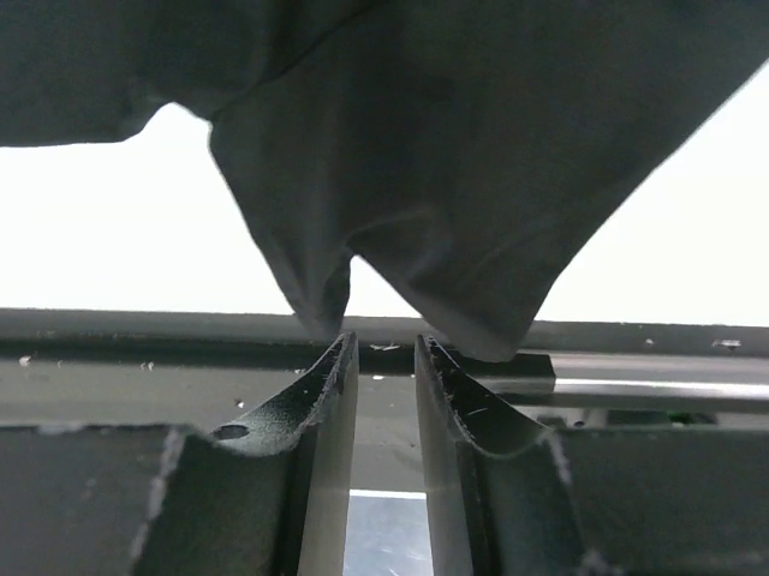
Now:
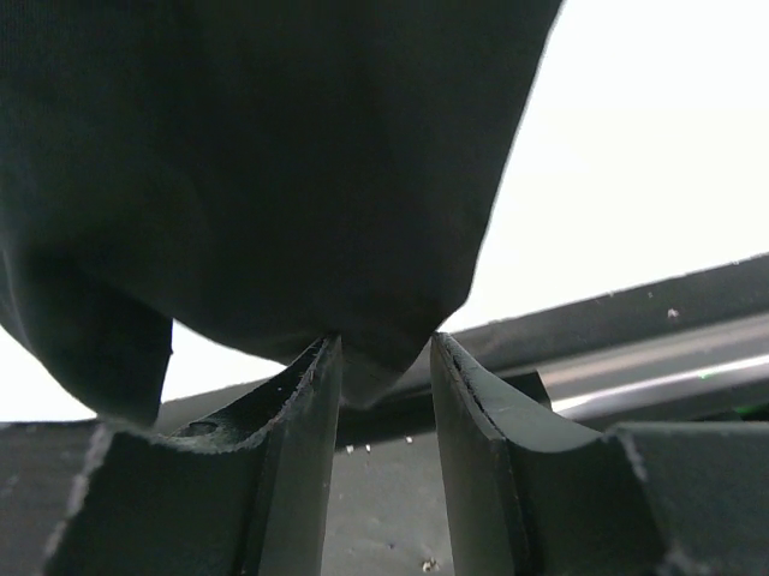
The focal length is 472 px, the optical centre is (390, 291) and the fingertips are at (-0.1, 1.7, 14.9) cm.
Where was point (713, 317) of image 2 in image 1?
[672, 351]
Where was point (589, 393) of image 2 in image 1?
[580, 378]
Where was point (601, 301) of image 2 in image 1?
[611, 325]
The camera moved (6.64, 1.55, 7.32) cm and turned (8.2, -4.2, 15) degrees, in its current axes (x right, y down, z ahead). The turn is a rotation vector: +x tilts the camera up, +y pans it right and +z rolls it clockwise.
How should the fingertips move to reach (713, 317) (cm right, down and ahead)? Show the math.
Match in image 1: (672, 351)
Lens distortion: small
With the camera's turn undone = (672, 351) rotated by (-8.2, 4.2, -15) degrees = (742, 339)
Disparity in x = 742 - 713 = 29 px
Pixels from centre = 742 - 390 = 352 px
Depth = (focal length · move right - pixels from centre · move ahead) / disparity = (472 · 6.64 - 352 · 7.32) / 29 = (3134.08 - 2576.64) / 29 = 557.44 / 29 = 19.2 cm
Right of the camera ≈ 13.3 cm
Down from the camera ≈ 1.1 cm
From the fingertips = (right, down, depth) - fingertips = (13.3, 1.1, 19.2) - (-0.1, 1.7, 14.9) = (13.4, -0.6, 4.3) cm
Would closing now pinch that exact spot? no
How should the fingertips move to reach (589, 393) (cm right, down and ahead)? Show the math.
Match in image 1: (580, 378)
Lens distortion: small
With the camera's turn undone = (580, 378) rotated by (-8.2, 4.2, -15) degrees = (654, 393)
Disparity in x = 654 - 589 = 65 px
Pixels from centre = 654 - 390 = 264 px
Depth = (focal length · move right - pixels from centre · move ahead) / disparity = (472 · 6.64 - 264 · 7.32) / 65 = (3134.08 - 1932.48) / 65 = 1201.6 / 65 = 18.5 cm
Right of the camera = (x - centre x) · depth / focal length = (589 - 390) · 18.5 / 472 = 7.8 cm
Down from the camera = (y - centre y) · depth / focal length = (393 - 291) · 18.5 / 472 = 4.0 cm
From the fingertips = (right, down, depth) - fingertips = (7.8, 4.0, 18.5) - (-0.1, 1.7, 14.9) = (7.9, 2.3, 3.6) cm
Would closing now pinch that exact spot? no
